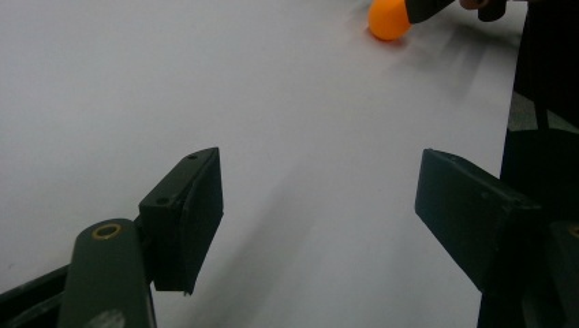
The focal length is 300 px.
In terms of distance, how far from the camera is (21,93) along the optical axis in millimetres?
167

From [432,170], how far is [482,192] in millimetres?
21

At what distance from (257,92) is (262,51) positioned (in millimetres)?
47

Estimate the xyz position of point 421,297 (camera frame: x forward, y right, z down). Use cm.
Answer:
(14.5, 6.5, 6.5)

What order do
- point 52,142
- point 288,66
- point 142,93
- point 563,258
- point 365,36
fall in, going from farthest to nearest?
point 365,36
point 288,66
point 142,93
point 52,142
point 563,258

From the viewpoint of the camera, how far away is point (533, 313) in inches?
2.58

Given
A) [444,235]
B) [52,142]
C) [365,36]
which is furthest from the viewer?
[365,36]

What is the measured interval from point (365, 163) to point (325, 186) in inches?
1.33

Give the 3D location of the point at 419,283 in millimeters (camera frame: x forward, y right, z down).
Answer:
(149, 66, 60)

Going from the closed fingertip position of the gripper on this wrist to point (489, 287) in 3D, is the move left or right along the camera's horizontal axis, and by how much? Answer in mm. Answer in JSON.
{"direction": "right", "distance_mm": 40}

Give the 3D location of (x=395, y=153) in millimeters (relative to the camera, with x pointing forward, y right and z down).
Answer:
(197, 70, -7)

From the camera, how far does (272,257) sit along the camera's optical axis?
0.465 feet

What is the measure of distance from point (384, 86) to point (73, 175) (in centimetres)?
21.4

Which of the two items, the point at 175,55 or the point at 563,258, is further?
the point at 175,55

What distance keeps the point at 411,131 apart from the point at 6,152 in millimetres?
238

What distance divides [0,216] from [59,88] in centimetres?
8.2

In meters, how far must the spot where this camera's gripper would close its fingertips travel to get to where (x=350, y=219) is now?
0.062

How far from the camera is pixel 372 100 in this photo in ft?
0.732

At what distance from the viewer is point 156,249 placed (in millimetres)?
67

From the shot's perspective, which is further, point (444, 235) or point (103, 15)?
point (103, 15)

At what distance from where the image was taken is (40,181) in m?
0.141

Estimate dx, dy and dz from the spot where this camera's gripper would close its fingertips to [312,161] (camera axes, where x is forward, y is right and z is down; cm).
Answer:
(6.8, 0.4, -0.3)

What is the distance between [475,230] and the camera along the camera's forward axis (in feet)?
0.254

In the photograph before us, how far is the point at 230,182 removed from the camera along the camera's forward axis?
160mm

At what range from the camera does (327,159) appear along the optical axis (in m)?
0.182

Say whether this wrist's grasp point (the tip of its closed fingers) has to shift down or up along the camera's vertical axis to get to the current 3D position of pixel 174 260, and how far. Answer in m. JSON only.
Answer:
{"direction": "down", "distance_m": 0.020}

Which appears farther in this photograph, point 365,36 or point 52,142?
point 365,36
